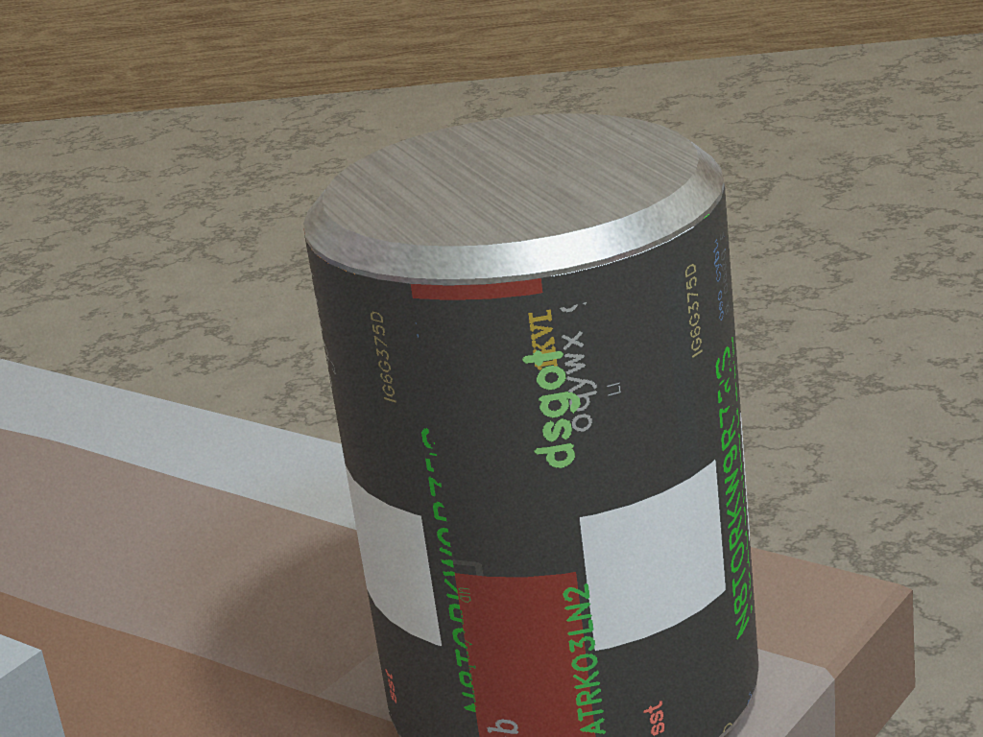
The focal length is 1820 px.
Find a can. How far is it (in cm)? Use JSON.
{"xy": [542, 427], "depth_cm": 29.8}
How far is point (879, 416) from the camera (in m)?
2.17
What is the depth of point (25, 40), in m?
3.71
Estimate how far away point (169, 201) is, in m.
3.21
